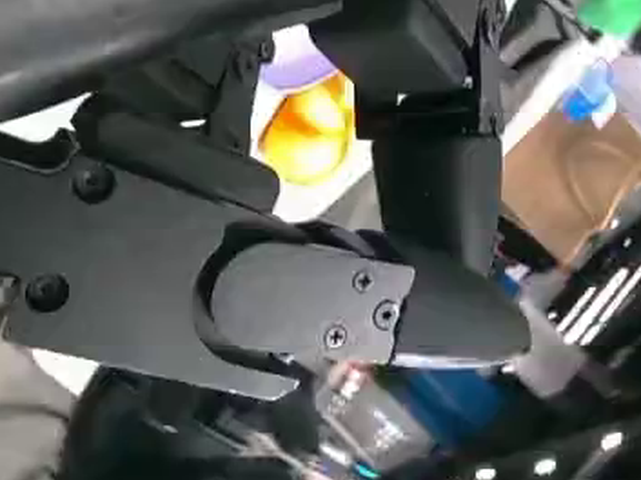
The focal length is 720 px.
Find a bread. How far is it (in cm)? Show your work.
Position in the image: (309, 126)
Edges: (278, 106), (349, 151)
Size in pixels = sqrt((349 - 278)**2 + (151 - 106)**2) = 84 px
Physical size ~ 6.2 cm
Depth = focal length * physical size / size in pixels = 720 * 6.2 / 84 = 53.1 cm
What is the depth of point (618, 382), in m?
5.213
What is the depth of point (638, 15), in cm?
94.3
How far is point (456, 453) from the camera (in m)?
5.605
